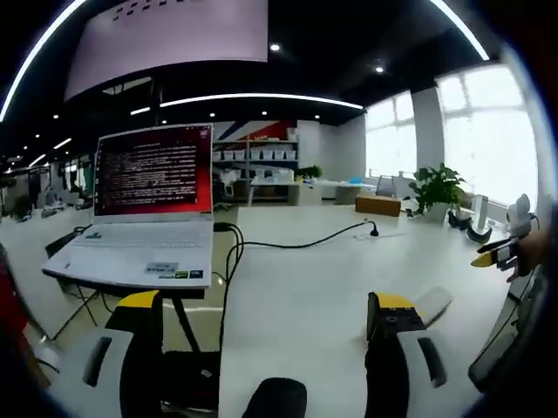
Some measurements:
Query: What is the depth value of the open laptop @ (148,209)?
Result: roughly 14.5 in
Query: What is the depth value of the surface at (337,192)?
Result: roughly 163.1 in
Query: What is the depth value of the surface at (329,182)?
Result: roughly 140.8 in
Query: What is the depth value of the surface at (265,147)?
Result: roughly 224.3 in
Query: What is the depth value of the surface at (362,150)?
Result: roughly 164.4 in
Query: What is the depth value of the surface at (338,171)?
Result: roughly 218.5 in
